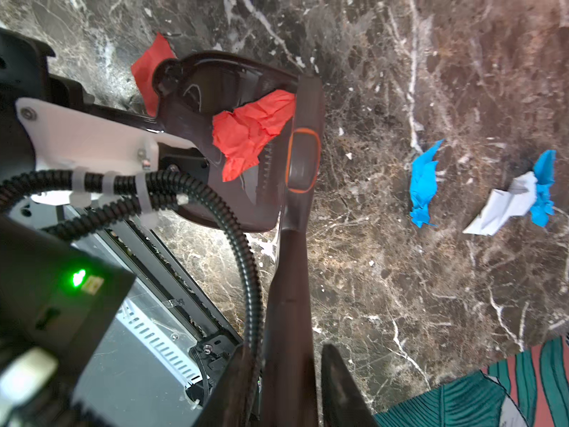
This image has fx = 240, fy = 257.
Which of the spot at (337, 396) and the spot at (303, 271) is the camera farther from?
The more distant is the spot at (303, 271).

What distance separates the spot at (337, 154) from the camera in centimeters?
28.7 centimeters or so.

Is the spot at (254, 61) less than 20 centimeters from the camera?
no

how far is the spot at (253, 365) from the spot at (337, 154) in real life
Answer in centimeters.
Estimated: 24.9 centimeters.

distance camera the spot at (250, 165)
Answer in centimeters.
It's about 25.0 centimeters away.

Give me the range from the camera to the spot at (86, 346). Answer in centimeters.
7.3 centimeters or so.

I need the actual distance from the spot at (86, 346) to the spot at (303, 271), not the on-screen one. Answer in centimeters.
8.4 centimeters or so.

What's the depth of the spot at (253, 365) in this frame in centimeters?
Its depth is about 7.5 centimeters.

